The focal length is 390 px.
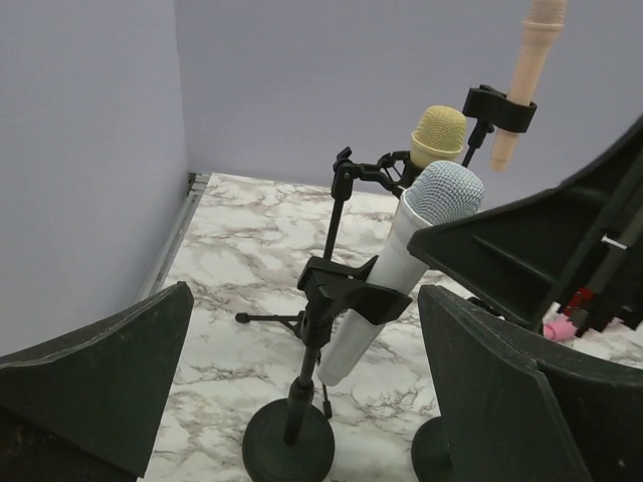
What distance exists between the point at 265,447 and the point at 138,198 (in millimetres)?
407

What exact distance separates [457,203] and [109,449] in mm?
204

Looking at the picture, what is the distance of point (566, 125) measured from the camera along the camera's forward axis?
31.48 inches

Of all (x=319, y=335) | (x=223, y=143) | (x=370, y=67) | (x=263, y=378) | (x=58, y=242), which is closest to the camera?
(x=319, y=335)

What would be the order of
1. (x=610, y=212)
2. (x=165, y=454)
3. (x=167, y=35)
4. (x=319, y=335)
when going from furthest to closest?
(x=167, y=35), (x=165, y=454), (x=319, y=335), (x=610, y=212)

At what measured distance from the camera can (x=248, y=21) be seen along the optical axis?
683 millimetres

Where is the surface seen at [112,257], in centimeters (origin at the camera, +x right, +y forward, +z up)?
(-29.0, 53.4, -1.6)

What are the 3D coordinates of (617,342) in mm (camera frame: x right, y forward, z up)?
(514, 682, -170)

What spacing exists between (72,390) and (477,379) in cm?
8.9

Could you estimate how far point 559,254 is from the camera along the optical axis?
17.7 cm

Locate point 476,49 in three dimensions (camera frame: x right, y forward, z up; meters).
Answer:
(0.277, 0.708, 0.356)

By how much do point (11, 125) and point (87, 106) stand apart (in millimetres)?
124

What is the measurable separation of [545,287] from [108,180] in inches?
19.84

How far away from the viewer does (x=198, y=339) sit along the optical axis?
1.827ft

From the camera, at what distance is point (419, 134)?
0.366 m

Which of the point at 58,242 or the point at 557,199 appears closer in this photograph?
the point at 557,199

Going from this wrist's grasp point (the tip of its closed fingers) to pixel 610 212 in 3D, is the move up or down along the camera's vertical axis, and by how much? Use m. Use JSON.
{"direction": "up", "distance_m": 0.032}

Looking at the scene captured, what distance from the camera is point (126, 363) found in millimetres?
99

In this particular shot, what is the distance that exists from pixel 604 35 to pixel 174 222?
85.8cm

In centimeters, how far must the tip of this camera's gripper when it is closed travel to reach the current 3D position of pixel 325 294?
10.9

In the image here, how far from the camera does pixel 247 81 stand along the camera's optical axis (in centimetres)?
75.4

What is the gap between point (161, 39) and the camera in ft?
2.069

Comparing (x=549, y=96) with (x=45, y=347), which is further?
(x=549, y=96)

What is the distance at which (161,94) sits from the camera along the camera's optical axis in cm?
65.5

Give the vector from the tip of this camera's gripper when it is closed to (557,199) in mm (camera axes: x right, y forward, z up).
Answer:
(111, 26, 40)

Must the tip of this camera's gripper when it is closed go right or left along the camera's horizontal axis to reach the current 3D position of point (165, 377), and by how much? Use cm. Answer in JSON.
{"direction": "left", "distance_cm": 4.4}

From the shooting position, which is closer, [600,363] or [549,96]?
[600,363]
